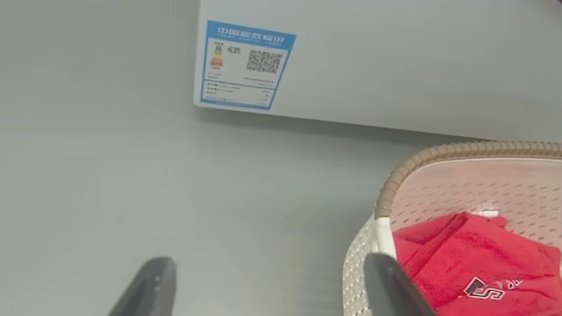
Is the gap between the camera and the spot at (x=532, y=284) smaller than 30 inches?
yep
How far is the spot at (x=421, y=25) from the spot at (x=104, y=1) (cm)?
It's about 34.8 centimeters.
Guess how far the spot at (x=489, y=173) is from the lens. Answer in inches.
The depth is 15.0 inches.
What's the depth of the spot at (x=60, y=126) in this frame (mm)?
Roughly 463 millimeters.
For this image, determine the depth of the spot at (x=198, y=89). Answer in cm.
Somewhere near 44.8 centimeters.
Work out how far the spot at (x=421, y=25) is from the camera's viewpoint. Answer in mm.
363 millimeters or so.
